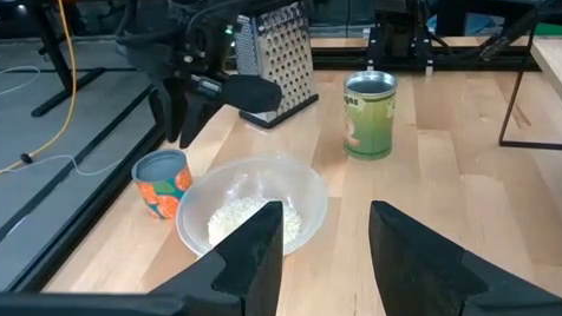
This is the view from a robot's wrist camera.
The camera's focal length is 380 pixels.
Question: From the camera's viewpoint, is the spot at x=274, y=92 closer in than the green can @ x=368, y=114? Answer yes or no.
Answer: yes

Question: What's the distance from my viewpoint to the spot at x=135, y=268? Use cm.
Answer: The estimated depth of the spot at x=135, y=268 from the camera is 40.7 cm.

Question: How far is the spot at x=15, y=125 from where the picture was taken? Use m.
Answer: The camera sees the spot at x=15, y=125 at a depth of 2.611 m.

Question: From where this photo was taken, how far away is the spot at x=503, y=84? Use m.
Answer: The spot at x=503, y=84 is at a depth of 0.634 m.

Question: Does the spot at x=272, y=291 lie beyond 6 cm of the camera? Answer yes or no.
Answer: yes

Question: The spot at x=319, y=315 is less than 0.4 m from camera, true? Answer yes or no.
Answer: yes

